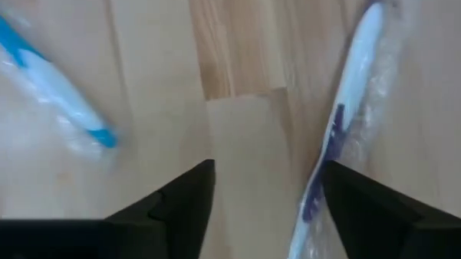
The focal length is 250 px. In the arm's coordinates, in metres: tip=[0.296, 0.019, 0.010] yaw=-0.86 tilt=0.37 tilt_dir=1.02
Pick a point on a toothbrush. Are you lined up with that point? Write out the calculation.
Toothbrush: pixel (48, 79)
Going straight down, the gripper lands at: (269, 162)
Gap right in the picture ~ -0.122 m
Gap up in the picture ~ 0.044 m
Picture right, in the arm's axes = (cos(yaw), sin(yaw)) = (cos(-0.86), sin(-0.86)) = (0.652, -0.758)
Picture up, in the arm's axes = (-sin(yaw), cos(yaw)) = (0.758, 0.652)
Move = gap right * picture right + gap up * picture up = -0.122 * (0.652, -0.758) + 0.044 * (0.758, 0.652) = (-0.046, 0.121) m
Goal = tip + move = (0.296, 0.019) + (-0.046, 0.121) = (0.250, 0.140) m
Distance to move = sqrt((-0.046)**2 + 0.121**2) = 0.129 m
Lined up (within 0.02 m)? 0.129 >= 0.02, so no
